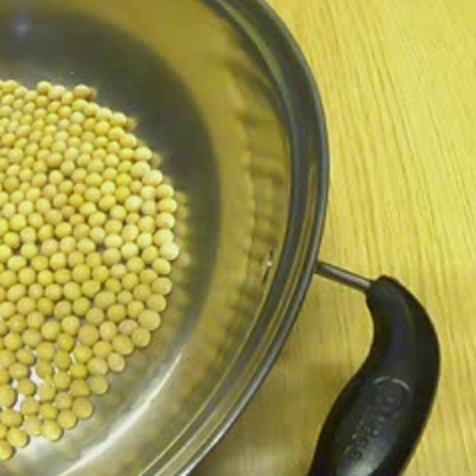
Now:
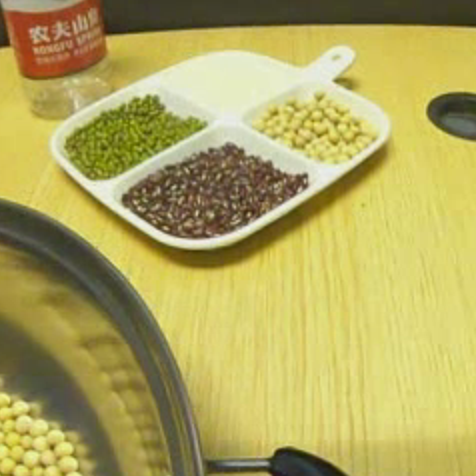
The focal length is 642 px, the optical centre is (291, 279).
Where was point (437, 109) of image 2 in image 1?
out of view
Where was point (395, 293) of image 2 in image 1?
[396, 2]
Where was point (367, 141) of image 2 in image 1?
out of view
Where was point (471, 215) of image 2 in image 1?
out of view
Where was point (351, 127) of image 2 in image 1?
out of view
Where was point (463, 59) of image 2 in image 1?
out of view
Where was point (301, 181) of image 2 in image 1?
out of view
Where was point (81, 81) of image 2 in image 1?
out of view
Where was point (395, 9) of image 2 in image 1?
out of view
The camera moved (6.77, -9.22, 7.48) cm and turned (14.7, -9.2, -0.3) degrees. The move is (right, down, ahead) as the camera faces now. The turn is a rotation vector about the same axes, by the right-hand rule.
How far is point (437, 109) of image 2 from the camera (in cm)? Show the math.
In image 1: out of view, so can't triangulate
Depth by eye ≈ 37.2 cm
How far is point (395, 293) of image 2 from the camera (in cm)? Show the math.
In image 1: (396, 2)
Lens distortion: too large to triangulate
Depth by eye ≈ 26.3 cm
